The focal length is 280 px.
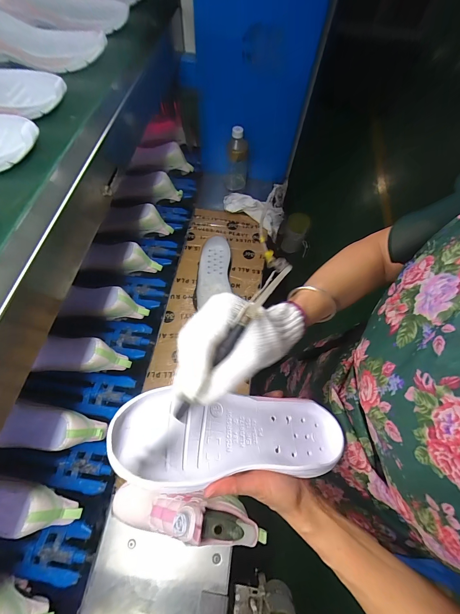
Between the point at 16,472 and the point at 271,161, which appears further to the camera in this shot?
the point at 271,161

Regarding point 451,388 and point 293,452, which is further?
point 293,452

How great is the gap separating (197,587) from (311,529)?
0.354 metres

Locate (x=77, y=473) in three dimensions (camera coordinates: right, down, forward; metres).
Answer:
(-0.312, 0.338, 0.564)

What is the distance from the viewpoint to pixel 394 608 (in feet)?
0.819

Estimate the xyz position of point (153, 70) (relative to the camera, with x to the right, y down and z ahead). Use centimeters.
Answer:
(-15.2, -47.0, 55.1)

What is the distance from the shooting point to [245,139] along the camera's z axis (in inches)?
28.49

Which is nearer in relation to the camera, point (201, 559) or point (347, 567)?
point (347, 567)

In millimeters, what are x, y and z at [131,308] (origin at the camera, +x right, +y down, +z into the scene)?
(-237, 3, 668)

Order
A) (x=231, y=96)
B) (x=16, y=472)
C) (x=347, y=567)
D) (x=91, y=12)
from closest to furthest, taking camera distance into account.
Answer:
1. (x=347, y=567)
2. (x=91, y=12)
3. (x=16, y=472)
4. (x=231, y=96)

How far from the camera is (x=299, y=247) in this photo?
97.7cm

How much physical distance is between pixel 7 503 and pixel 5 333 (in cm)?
32.7

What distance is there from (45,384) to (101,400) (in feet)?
0.413

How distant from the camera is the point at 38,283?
63.2 cm

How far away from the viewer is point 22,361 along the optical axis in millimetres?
623

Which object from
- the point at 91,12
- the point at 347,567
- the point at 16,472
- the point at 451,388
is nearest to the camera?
the point at 451,388

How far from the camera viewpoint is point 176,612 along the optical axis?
0.460m

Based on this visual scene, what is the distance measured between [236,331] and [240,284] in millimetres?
490

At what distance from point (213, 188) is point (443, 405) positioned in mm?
846

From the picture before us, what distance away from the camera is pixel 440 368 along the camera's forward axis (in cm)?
19.1

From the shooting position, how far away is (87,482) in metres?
0.557

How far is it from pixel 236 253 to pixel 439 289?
58.5cm

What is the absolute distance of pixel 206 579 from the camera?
48.6 cm
